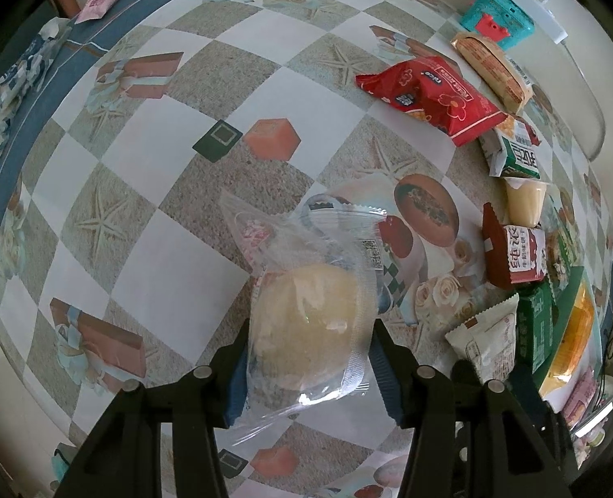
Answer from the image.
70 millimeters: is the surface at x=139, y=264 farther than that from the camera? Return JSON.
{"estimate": true}
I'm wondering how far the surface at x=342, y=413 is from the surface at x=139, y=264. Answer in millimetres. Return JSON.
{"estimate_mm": 147}
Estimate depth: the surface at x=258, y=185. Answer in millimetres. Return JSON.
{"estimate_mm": 129}
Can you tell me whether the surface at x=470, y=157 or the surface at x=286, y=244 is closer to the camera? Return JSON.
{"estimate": "surface at x=286, y=244"}
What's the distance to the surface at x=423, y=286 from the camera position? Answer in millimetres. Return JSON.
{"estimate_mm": 138}
